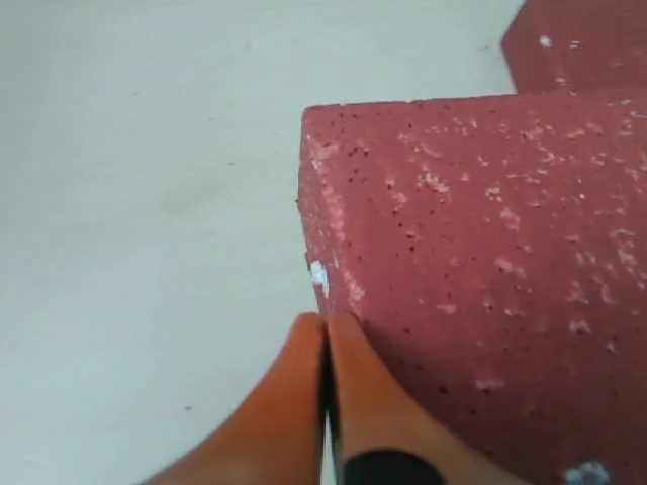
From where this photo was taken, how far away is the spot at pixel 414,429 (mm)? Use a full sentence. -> Relative to the camera, the spot at pixel 414,429 sits at a depth of 70 mm.
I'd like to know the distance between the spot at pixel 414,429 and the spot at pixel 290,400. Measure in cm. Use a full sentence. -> A straight line from the spot at pixel 414,429 to the spot at pixel 290,400 would be 2.0 cm long.
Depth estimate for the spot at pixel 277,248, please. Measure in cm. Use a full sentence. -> The spot at pixel 277,248 has a depth from the camera of 30.4 cm.
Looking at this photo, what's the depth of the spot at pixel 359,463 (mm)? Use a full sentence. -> In camera coordinates, the spot at pixel 359,463 has a depth of 61 mm.
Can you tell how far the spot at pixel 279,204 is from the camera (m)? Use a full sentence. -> In camera coordinates, the spot at pixel 279,204 has a depth of 0.315 m.
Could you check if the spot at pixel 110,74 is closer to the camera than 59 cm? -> Yes.
